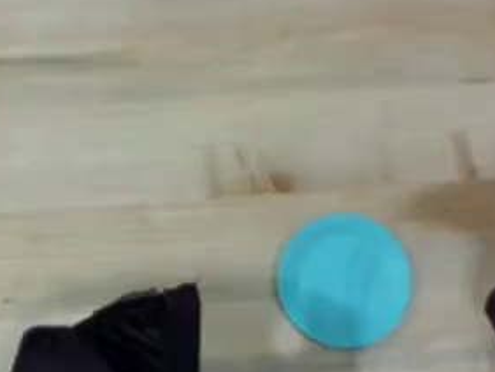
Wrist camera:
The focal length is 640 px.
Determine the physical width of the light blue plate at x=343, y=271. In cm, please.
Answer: 12 cm
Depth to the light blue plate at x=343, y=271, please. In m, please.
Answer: 0.55 m
